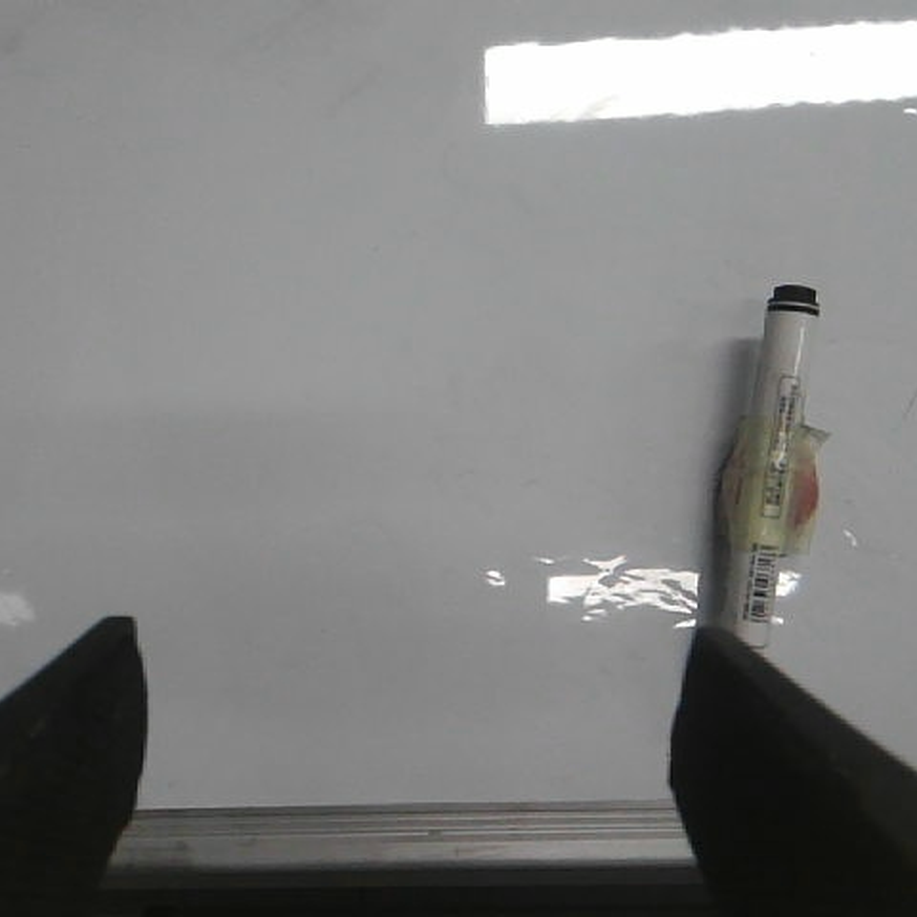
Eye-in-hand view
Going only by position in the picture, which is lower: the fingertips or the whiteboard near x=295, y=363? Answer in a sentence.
In the picture, the fingertips appear lower than the whiteboard near x=295, y=363.
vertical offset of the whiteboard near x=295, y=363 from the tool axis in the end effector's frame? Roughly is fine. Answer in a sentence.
The up/down move of the end effector in its own frame that lines it up with the whiteboard near x=295, y=363 is 2 centimetres down.
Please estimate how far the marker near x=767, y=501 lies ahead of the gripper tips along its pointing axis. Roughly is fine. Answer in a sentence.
In the gripper's forward direction, the gap from the tips to the marker near x=767, y=501 measures 16 centimetres.
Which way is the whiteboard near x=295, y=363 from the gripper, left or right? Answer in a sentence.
To reach the whiteboard near x=295, y=363, the hand has to go left.
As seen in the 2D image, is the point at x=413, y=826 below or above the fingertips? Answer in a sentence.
In the 2D image, the point at x=413, y=826 is below the fingertips.
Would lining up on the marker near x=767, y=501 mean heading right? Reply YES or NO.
YES
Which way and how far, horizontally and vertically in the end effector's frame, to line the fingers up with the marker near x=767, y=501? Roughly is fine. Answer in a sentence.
To center the marker near x=767, y=501 on the tool axis, the gripper moves 11 centimetres right and 5 centimetres down.
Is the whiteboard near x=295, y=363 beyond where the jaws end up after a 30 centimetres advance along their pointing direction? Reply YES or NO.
NO
